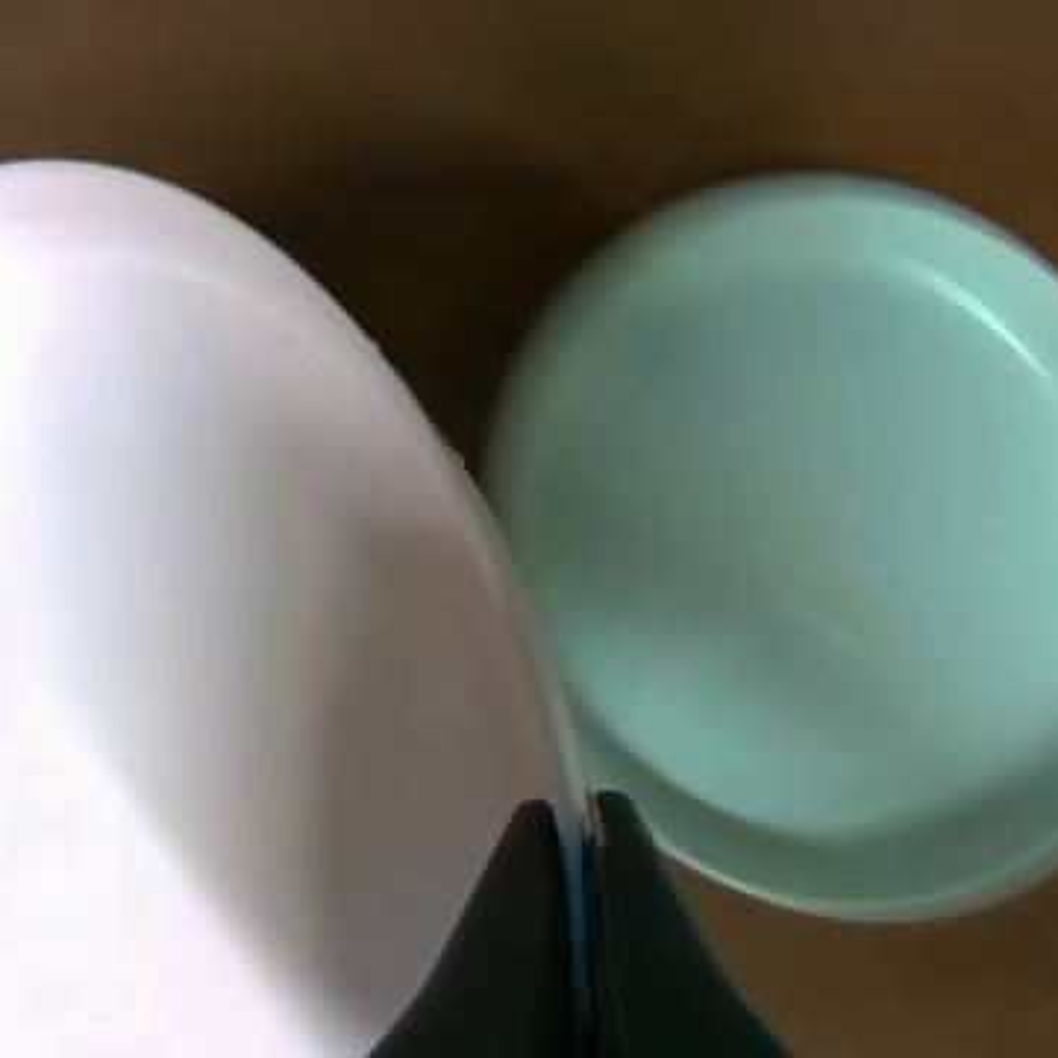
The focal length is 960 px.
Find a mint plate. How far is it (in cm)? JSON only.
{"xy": [853, 530], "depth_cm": 26.0}
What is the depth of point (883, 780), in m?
0.250
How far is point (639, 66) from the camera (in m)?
0.283
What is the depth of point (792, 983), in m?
0.243
